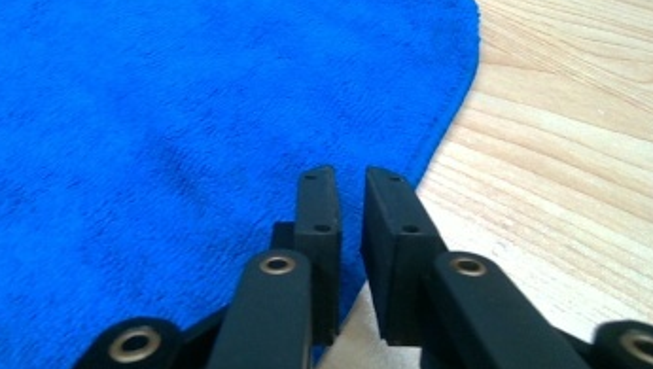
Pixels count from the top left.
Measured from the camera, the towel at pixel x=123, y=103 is 0.145 m away.
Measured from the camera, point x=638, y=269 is 0.127 m away.
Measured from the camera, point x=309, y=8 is 0.180 m away.
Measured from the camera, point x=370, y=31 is 0.174 m away.
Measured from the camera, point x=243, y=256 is 0.103 m away.
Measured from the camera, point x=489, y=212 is 0.136 m away.
